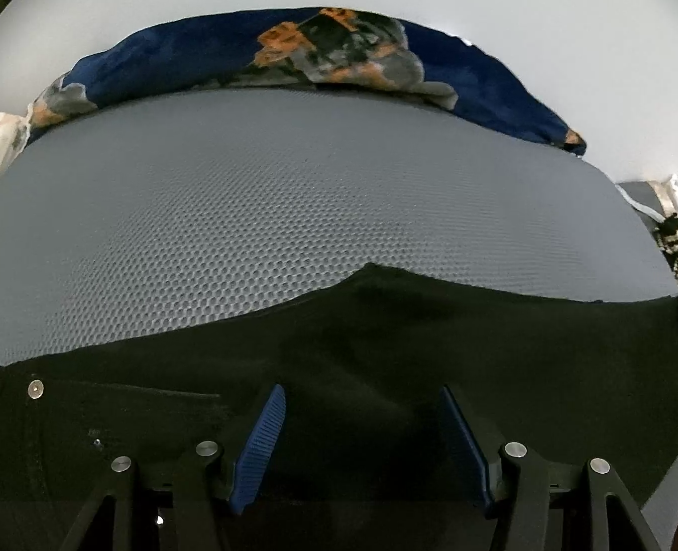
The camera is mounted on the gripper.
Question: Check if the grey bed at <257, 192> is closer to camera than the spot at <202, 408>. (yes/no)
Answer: no

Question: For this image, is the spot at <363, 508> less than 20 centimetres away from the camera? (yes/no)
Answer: yes

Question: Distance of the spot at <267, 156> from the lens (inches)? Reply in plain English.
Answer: In this image, the depth of the spot at <267, 156> is roughly 10.2 inches.

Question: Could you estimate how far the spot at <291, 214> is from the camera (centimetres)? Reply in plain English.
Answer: From the viewpoint of this photo, the spot at <291, 214> is 22.0 centimetres away.

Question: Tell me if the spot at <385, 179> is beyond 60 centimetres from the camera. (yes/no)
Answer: no

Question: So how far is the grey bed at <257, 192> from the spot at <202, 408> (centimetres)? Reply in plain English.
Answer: The straight-line distance between the grey bed at <257, 192> and the spot at <202, 408> is 16.4 centimetres.

